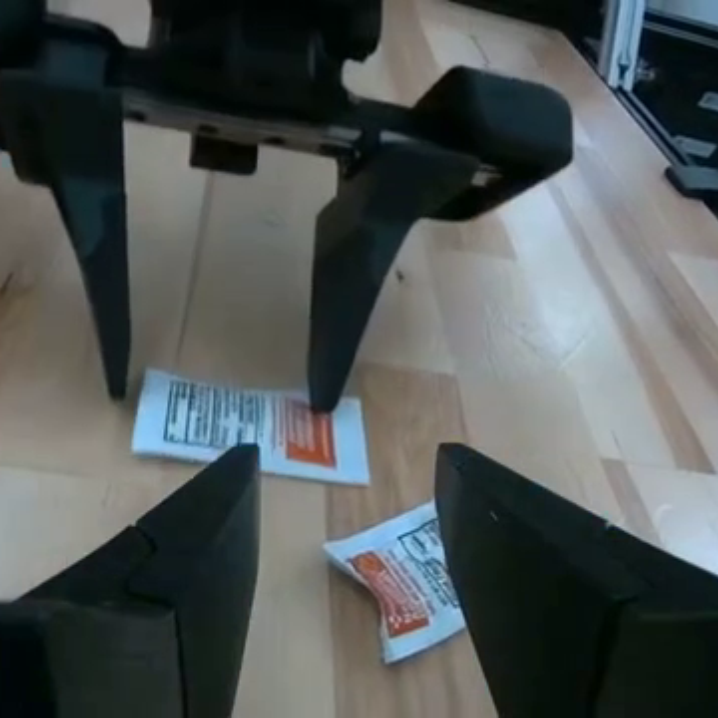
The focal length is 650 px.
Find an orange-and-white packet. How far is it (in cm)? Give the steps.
Pixel: (389, 557)
Endpoints: (378, 524), (426, 647)
Size in the image = √((426 − 378)² + (647 − 524)²) = 132 px
Actual size ≈ 3.1 cm
Depth = focal length × actual size / size in the image = 650 × 3.1 / 132 = 15.3 cm
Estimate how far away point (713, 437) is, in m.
0.222
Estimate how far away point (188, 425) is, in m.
0.173
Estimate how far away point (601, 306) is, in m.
0.263
